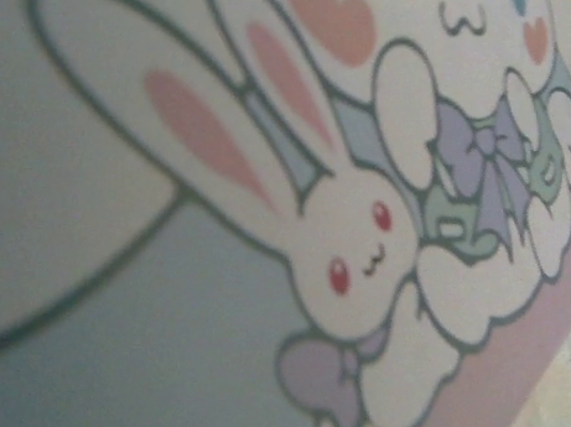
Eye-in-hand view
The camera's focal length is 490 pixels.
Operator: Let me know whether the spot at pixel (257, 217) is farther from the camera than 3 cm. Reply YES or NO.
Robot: YES.
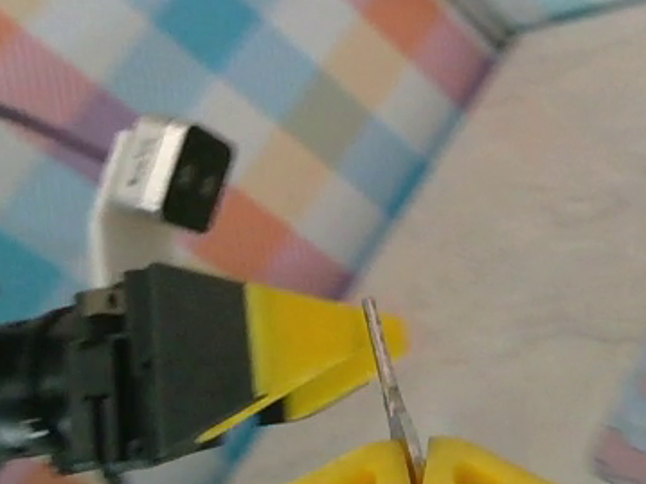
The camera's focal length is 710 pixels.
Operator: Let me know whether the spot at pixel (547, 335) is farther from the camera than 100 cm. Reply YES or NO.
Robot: NO.
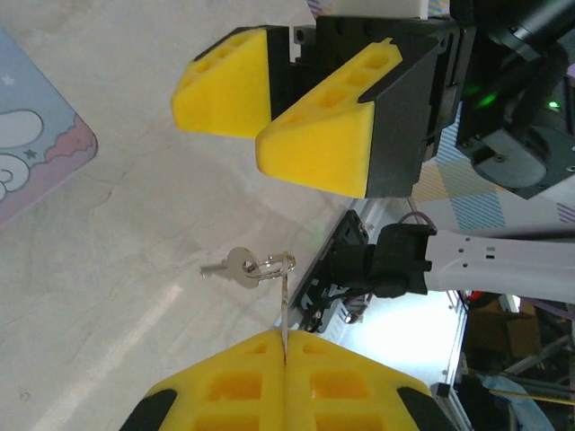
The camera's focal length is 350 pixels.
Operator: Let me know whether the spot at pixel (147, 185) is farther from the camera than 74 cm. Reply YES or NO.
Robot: NO.
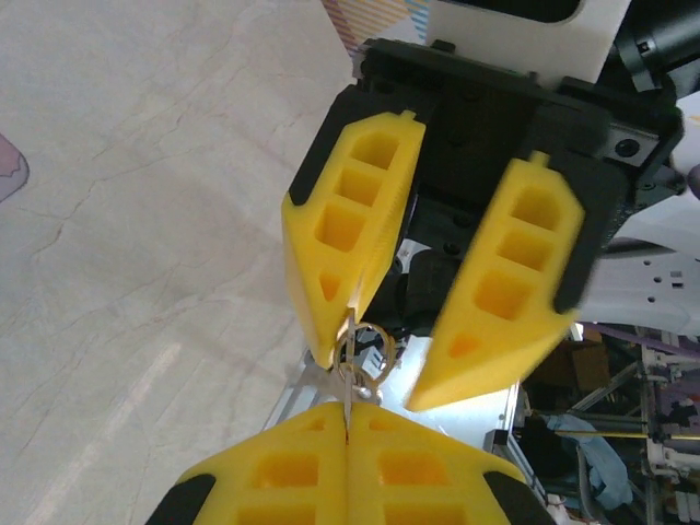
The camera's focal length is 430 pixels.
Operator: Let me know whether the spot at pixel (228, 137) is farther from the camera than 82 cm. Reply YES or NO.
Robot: NO.
